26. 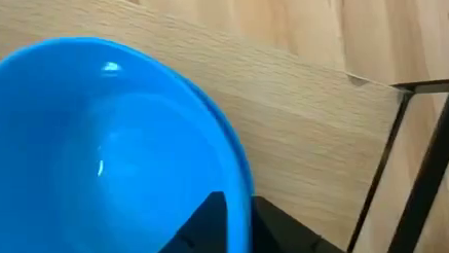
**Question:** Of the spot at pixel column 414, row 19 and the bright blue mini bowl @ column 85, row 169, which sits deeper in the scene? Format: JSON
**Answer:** {"estimate": "spot at pixel column 414, row 19"}

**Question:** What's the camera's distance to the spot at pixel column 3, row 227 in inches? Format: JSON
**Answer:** {"estimate_in": 5.4}

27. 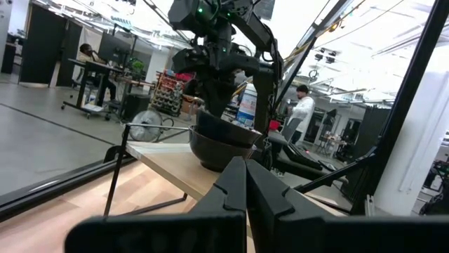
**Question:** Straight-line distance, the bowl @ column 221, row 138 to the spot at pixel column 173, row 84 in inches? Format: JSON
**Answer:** {"estimate_in": 90.8}

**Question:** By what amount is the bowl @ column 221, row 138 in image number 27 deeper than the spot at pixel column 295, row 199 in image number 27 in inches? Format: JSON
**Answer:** {"estimate_in": 10.8}

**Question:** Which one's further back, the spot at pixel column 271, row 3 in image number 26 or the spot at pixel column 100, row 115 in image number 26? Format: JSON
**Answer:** {"estimate": "spot at pixel column 271, row 3 in image number 26"}

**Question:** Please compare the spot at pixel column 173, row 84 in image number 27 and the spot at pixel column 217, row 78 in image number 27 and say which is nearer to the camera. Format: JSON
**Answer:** {"estimate": "spot at pixel column 217, row 78 in image number 27"}

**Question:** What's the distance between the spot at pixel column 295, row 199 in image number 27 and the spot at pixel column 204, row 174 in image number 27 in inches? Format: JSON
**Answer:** {"estimate_in": 11.2}

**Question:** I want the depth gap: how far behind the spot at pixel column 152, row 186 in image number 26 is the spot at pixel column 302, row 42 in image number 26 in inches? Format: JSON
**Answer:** {"estimate_in": 7.0}

